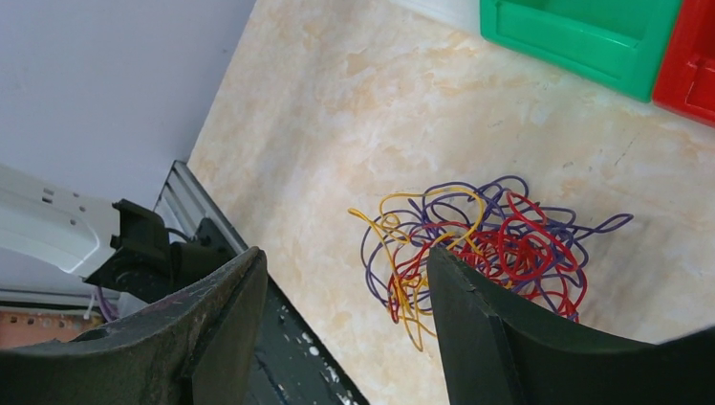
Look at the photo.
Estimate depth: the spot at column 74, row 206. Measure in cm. 37.6 centimetres
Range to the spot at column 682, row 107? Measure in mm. 188 millimetres
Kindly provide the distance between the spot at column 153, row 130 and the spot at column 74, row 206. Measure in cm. 35.8 centimetres
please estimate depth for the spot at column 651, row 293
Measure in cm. 20.9 centimetres
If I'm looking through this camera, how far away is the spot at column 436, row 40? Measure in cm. 35.6 centimetres
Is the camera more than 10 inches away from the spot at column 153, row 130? yes
